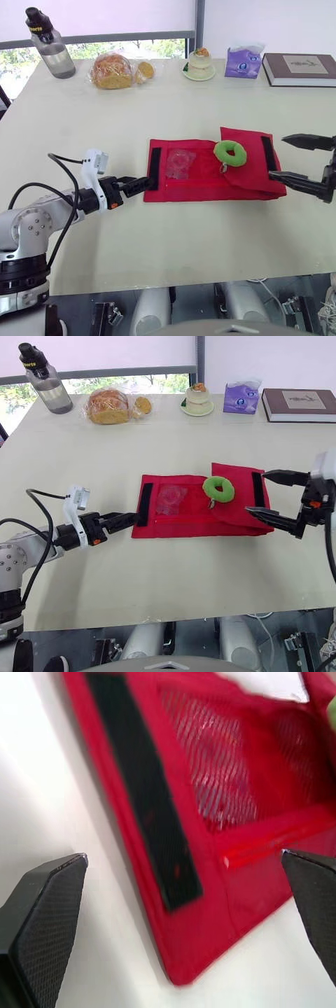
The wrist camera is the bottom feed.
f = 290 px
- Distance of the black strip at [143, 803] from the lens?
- 12 centimetres
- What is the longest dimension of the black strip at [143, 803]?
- 11 centimetres
